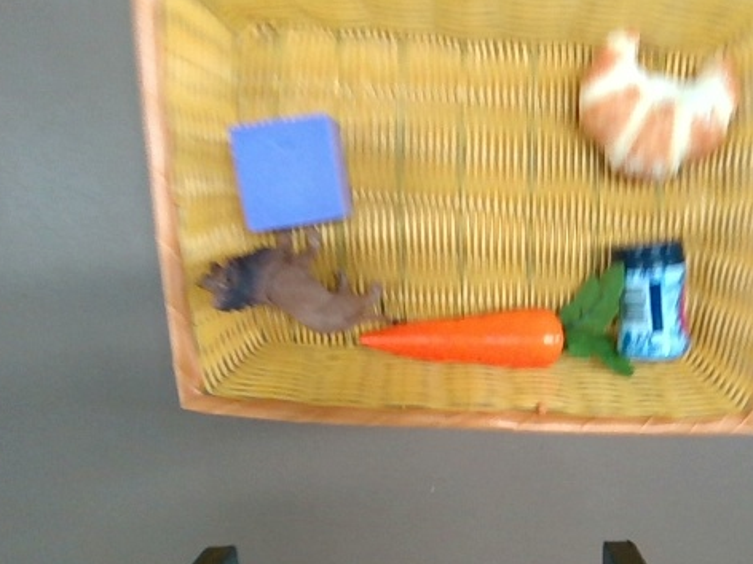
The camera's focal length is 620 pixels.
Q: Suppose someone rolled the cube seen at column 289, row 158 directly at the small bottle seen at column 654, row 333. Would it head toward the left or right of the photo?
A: right
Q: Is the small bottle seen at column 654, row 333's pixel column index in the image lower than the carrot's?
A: no
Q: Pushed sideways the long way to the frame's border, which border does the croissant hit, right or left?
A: left
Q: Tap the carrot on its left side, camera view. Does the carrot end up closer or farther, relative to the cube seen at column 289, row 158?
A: farther
